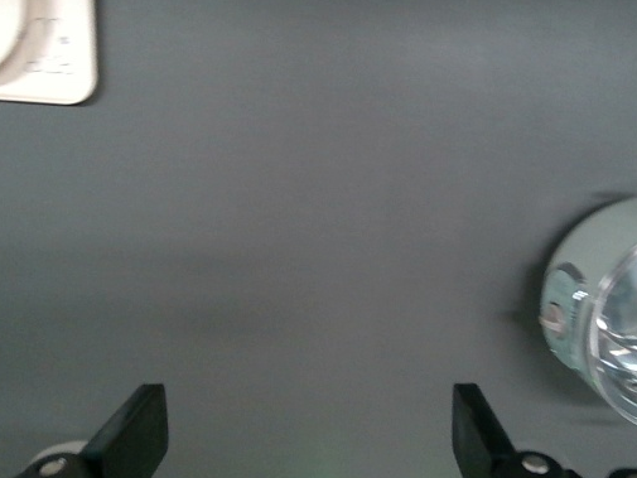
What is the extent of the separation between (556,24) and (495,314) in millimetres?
360

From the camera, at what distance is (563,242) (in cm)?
58.4

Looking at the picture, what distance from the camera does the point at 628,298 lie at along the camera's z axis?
576 millimetres

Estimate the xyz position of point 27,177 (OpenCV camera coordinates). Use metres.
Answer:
(-0.372, -0.079, 0.628)

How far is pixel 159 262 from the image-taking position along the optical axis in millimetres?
645

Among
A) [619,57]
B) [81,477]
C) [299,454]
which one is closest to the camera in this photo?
[81,477]

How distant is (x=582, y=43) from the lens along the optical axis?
0.55 meters

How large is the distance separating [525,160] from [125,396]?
622 millimetres

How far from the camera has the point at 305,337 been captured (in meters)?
0.66

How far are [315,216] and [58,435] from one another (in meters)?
0.50

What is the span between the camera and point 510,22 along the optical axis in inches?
21.52

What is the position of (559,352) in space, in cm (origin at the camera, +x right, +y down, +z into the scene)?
(28.3, 13.3, 56.5)

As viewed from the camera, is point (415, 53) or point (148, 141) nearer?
point (415, 53)

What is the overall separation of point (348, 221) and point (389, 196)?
59 mm

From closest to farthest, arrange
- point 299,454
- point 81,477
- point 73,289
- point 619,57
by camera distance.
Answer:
point 81,477
point 619,57
point 73,289
point 299,454

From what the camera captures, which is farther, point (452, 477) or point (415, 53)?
point (452, 477)

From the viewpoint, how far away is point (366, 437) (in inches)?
27.16

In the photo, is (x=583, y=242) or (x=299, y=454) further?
(x=299, y=454)

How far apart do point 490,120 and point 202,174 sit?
0.36 metres

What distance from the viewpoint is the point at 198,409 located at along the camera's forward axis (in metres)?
0.69

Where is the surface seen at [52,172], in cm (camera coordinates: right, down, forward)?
(-33.8, -8.5, 62.4)

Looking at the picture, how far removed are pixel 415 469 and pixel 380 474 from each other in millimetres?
51

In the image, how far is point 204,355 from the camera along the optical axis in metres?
0.67
